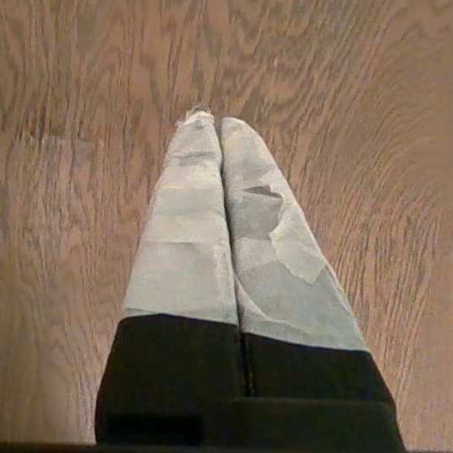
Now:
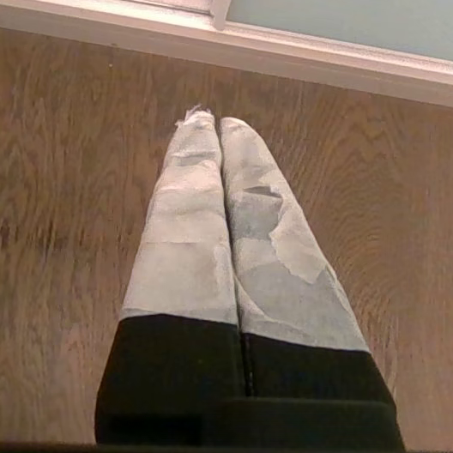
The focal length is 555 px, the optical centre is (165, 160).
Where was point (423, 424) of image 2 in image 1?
[449, 333]
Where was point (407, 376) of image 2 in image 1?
[439, 285]
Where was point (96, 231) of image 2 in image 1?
[97, 120]
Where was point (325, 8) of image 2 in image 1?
out of view
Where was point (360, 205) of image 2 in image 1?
[414, 92]
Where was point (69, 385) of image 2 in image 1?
[70, 289]
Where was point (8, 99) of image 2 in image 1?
out of view
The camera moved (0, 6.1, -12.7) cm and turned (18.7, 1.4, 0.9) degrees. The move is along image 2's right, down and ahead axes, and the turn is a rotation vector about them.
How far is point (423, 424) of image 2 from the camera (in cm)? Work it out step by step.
Same point in image 1: (449, 333)
Lens distortion: small
Corrected for the turn = (449, 333) rotated by (-18.7, -1.4, -0.9) degrees = (485, 553)
Parallax in y = 553 - 424 = 129 px
Pixels from centre = 553 - 160 = 393 px
Depth = (focal length * move down - pixels from centre * move ahead) / parallax = (555 * 6.1 - 393 * (-12.7)) / 129 = (3385.5 - (-4991.1)) / 129 = 8376.6 / 129 = 64.9 cm
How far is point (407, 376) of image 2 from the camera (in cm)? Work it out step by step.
Same point in image 1: (439, 285)
Lens distortion: small
Corrected for the turn = (439, 285) rotated by (-18.7, -1.4, -0.9) degrees = (463, 490)
Parallax in y = 490 - 376 = 114 px
Pixels from centre = 490 - 160 = 330 px
Depth = (focal length * move down - pixels from centre * move ahead) / parallax = (555 * 6.1 - 330 * (-12.7)) / 114 = (3385.5 - (-4191)) / 114 = 7576.5 / 114 = 66.5 cm
